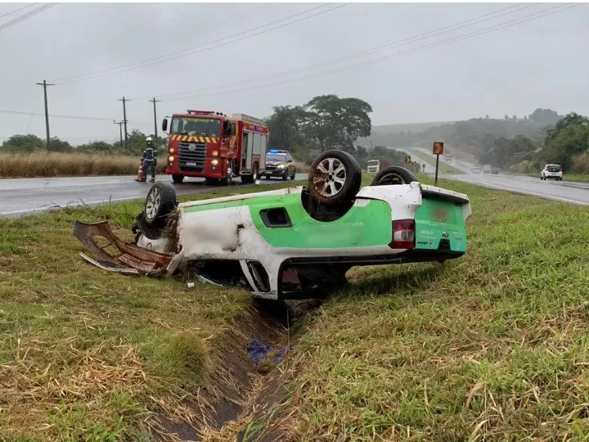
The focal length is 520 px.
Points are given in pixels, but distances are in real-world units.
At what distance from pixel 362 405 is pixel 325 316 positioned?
6.36ft

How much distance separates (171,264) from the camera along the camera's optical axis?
18.8 ft

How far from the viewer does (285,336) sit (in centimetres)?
525

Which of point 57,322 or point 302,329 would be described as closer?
point 57,322

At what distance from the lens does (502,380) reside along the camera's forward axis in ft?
8.47

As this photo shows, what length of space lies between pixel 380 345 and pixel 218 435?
122 centimetres

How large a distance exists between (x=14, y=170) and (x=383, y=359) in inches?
863

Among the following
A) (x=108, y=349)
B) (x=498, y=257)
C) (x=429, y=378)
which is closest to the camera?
(x=429, y=378)

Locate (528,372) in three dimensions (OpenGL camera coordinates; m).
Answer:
(1.17, -0.75, -2.63)

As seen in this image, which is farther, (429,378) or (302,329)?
(302,329)

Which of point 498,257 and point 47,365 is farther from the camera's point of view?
point 498,257

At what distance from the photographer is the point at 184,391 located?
3175 mm

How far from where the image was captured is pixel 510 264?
15.6 ft

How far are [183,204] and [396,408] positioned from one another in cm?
392

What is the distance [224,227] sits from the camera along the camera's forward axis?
17.4 ft

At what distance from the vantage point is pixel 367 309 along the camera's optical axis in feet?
14.8

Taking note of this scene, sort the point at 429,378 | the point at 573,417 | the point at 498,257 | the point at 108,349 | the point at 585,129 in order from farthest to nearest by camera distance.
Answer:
the point at 585,129
the point at 498,257
the point at 108,349
the point at 429,378
the point at 573,417

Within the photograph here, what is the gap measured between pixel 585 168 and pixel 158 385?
49.2 meters

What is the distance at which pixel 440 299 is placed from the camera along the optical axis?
438cm

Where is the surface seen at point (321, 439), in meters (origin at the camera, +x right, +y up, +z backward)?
(0.14, -1.09, -2.62)

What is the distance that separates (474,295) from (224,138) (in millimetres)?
14890

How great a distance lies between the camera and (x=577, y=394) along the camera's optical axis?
2401 millimetres

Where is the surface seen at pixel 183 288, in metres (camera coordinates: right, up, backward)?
(-1.15, -0.70, -5.42)
